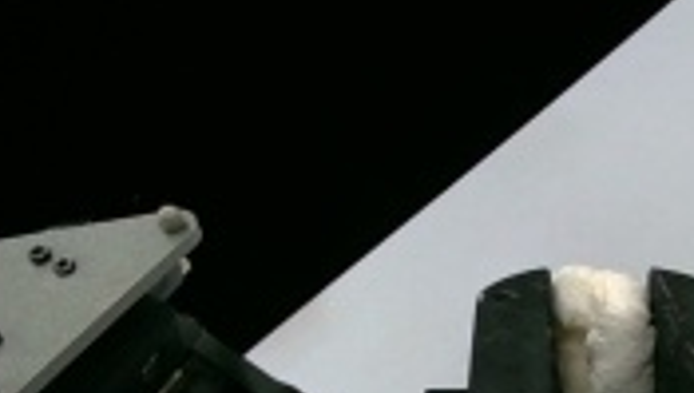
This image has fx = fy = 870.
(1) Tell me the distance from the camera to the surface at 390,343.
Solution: Its depth is about 44.5 centimeters.
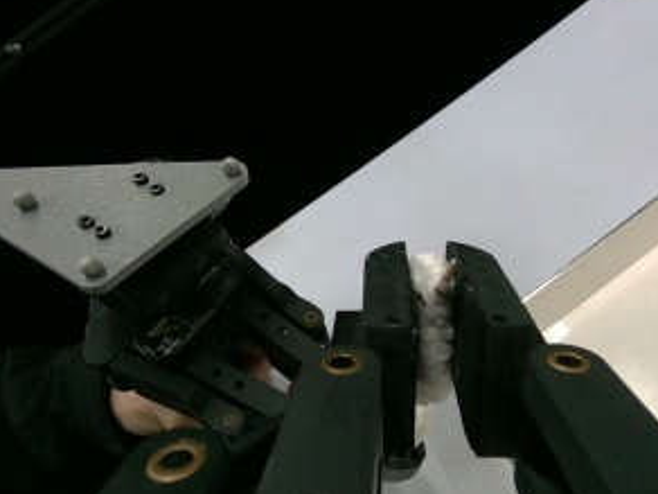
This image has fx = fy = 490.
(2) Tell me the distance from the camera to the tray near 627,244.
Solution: Its depth is about 21.1 centimeters.
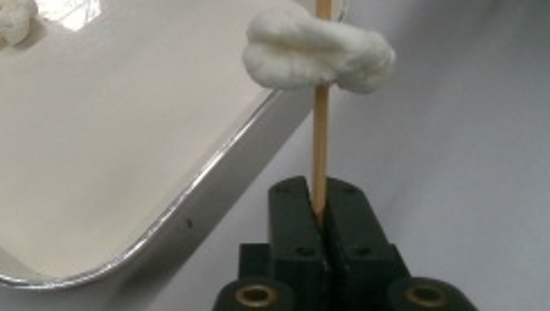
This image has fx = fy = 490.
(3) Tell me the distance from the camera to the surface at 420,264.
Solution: Its depth is about 13.6 centimeters.
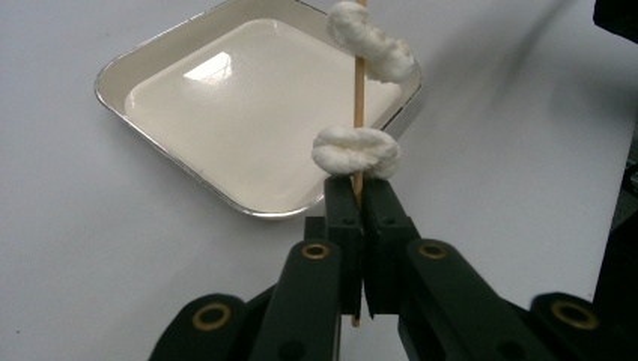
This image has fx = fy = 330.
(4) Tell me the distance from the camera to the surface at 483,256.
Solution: Its depth is about 15.6 centimeters.
